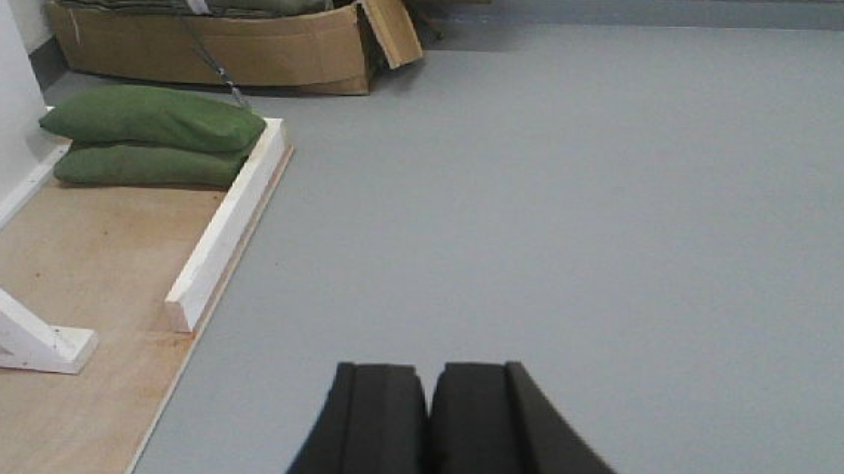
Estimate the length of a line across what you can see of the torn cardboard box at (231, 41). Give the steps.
Actual size ~ 104.5 cm
Endpoints: (60, 42), (418, 41)
Size in pixels = sqrt((418 - 60)**2 + (42 - 41)**2) = 358 px
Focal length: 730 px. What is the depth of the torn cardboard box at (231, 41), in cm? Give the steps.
Distance = focal length * actual size / size in pixels = 730 * 104.5 / 358 = 213.1 cm
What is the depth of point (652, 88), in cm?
211.0
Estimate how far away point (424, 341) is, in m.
1.342
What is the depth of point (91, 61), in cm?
218.6
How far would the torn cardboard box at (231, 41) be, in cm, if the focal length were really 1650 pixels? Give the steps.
Distance = focal length * actual size / size in pixels = 1650 * 104.5 / 358 = 481.6 cm
